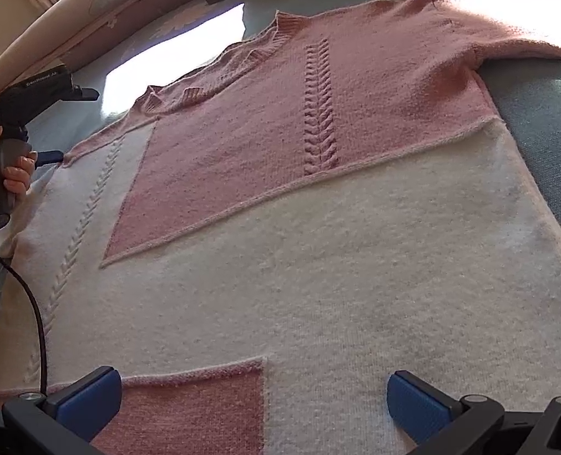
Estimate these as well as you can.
Query: Depth-wise, which is further back, pixel column 495, row 50 or pixel column 428, row 423?
Result: pixel column 495, row 50
Query: Next: pixel column 377, row 71 or pixel column 187, row 154, which is closer to the camera?
Result: pixel column 377, row 71
Query: What is the distance between the camera and pixel column 194, row 184 in mm?
Result: 296
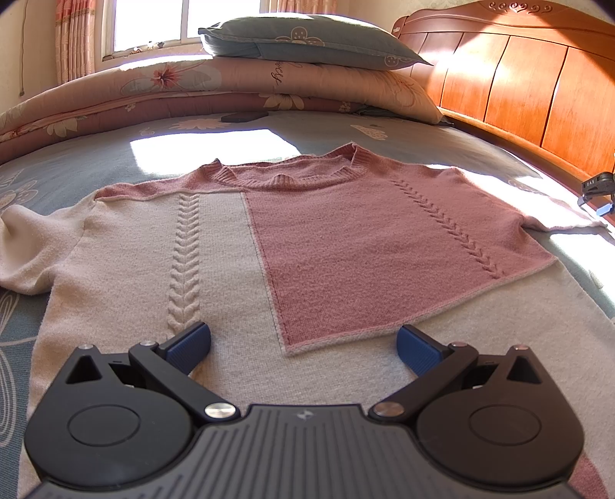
Query: Depth-wise, which is further back, the pink-and-cream sweater at column 300, row 245 or the folded quilt at column 192, row 92?
Result: folded quilt
Query: Next: the blue pillow at column 307, row 42 or pixel column 384, row 352, which is closer to the camera?
Result: pixel column 384, row 352
Query: What is the distance between the camera and pixel column 367, row 143 in mm?
Result: 492
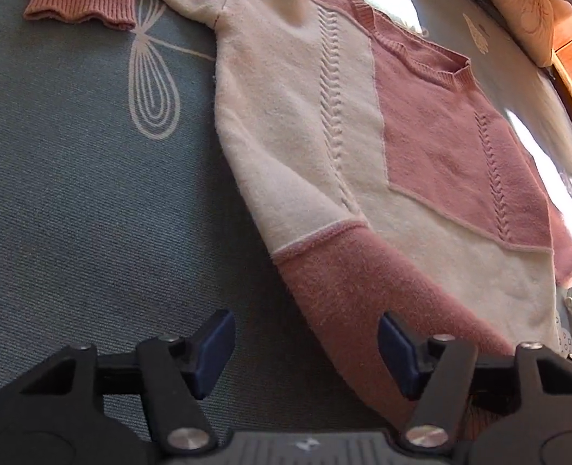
Query: Depth-wise, which is further back, the bed at column 13, row 156 or pixel column 517, row 30?
Result: pixel column 517, row 30
Query: Next: pixel column 306, row 286 or pixel column 441, row 204, which is closer to the camera?
Result: pixel column 306, row 286
Query: What is the distance between the camera and pixel column 115, row 291 in mm?
Result: 173
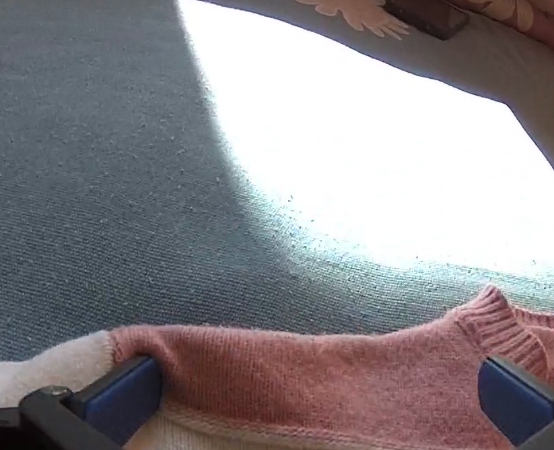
Query: Depth-wise, which is further back, pixel column 427, row 94 or pixel column 98, row 88?
Result: pixel column 427, row 94
Query: Next: pixel column 321, row 96 or the ribbed collar at column 500, row 317, which is closer to the camera?
Result: ribbed collar at column 500, row 317
Query: What is the distance between the camera and the blue patterned sheet at column 23, row 162 in mm?
Result: 195
